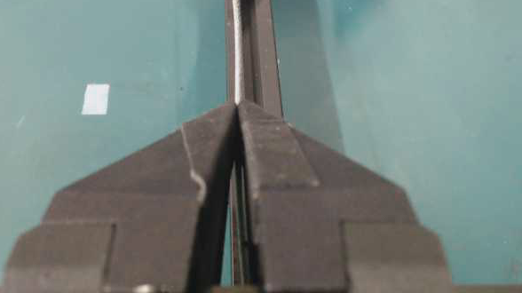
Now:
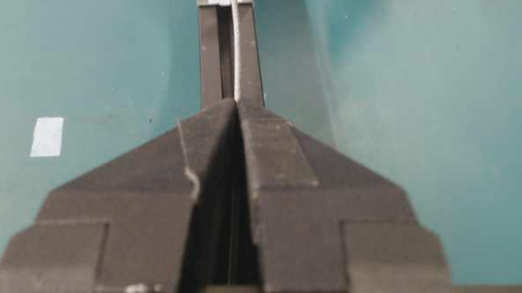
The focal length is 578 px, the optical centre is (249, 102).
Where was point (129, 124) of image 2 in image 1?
[164, 91]
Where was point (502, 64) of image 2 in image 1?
[484, 49]
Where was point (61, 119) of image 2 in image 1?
[107, 86]
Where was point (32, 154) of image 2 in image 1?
[83, 113]
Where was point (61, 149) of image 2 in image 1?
[108, 109]
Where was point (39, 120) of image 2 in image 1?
[88, 86]
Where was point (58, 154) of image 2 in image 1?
[105, 112]
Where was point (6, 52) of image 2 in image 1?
[61, 32]
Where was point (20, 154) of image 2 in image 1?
[74, 112]
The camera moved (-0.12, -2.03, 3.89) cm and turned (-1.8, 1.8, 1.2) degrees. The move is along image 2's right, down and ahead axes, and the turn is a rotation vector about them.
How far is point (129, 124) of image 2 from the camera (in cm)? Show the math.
Same point in image 1: (164, 91)
Lens distortion: small
Without the rotation = (164, 91) rotated by (1.8, -1.8, -1.2) degrees = (145, 75)
Disparity in y = 75 - 124 = -49 px
Pixels from centre = 75 - 102 = -27 px
Depth = (focal length × move down - pixels from centre × move ahead) / disparity = (578 × (-2.03) - (-27) × 3.89) / (-49) = (-1173.34 - (-105.03)) / (-49) = -1068.31 / (-49) = 21.8 cm
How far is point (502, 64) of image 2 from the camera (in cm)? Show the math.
Same point in image 1: (484, 49)
Lens distortion: small
Without the rotation = (484, 49) rotated by (1.8, -1.8, -1.2) degrees = (463, 27)
Disparity in x = 463 - 502 = -39 px
Pixels from centre = 463 - 249 = 214 px
Depth = (focal length × move right - pixels from centre × move ahead) / disparity = (578 × (-0.12) - 214 × 3.89) / (-39) = (-69.36 - 832.46) / (-39) = -901.82 / (-39) = 23.1 cm
